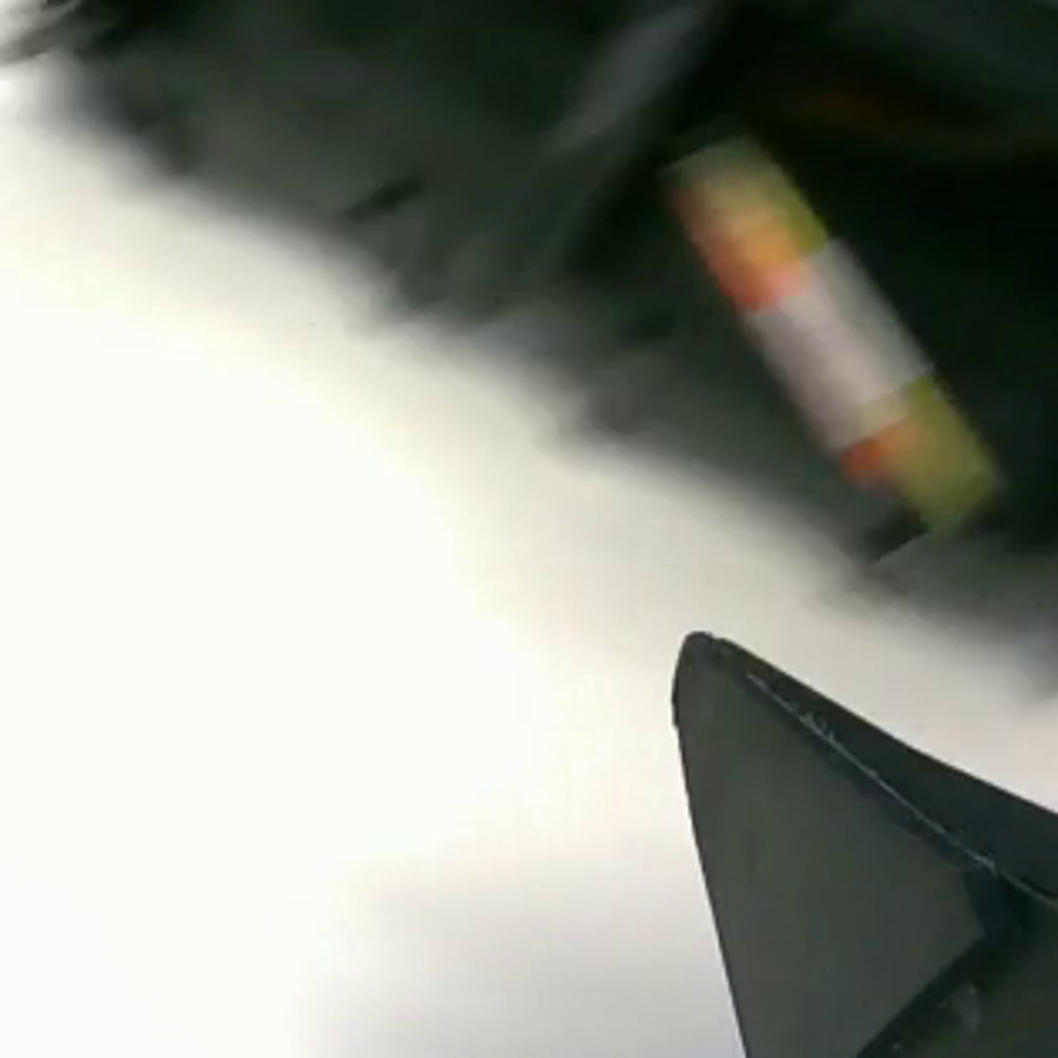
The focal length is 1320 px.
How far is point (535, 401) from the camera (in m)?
0.40
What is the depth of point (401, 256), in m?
0.39
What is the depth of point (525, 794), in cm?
37.1
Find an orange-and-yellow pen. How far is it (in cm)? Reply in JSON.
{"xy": [821, 327], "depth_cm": 39.0}
